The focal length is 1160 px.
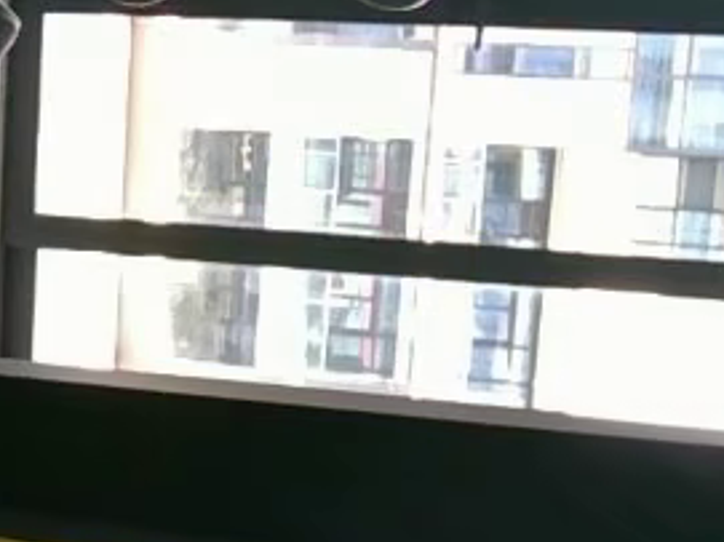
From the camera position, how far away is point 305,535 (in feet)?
1.23

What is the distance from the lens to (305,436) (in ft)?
1.22

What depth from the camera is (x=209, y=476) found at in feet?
1.23

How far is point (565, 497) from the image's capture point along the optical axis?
0.37 m

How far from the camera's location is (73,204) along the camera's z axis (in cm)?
275.1

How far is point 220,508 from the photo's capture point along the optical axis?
0.38 meters

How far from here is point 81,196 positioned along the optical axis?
2.75m
